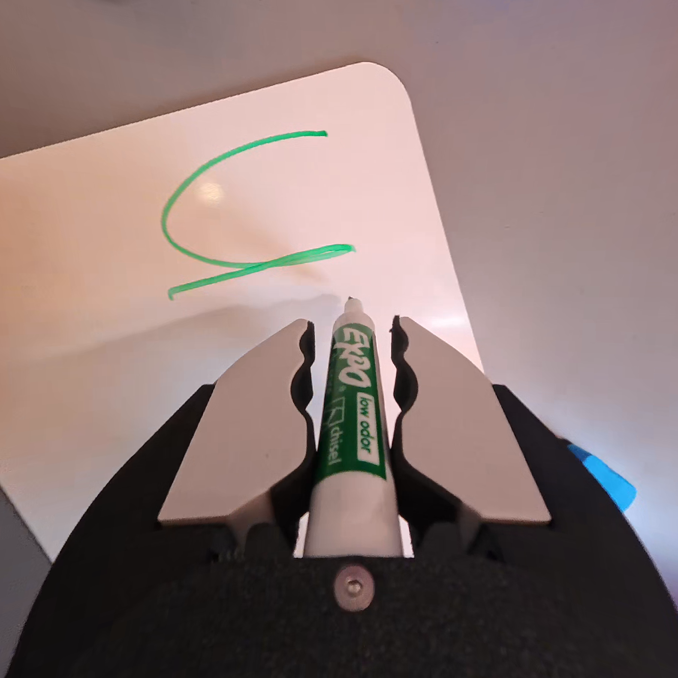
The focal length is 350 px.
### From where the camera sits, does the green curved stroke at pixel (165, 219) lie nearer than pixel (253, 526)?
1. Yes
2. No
2

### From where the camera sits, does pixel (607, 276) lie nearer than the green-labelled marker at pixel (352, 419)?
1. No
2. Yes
1

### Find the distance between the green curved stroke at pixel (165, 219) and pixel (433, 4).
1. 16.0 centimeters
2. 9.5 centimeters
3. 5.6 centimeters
1

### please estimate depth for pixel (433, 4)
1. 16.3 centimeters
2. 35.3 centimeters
1

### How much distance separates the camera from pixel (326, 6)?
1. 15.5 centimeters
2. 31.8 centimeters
1

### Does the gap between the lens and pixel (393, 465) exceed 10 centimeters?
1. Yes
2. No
2

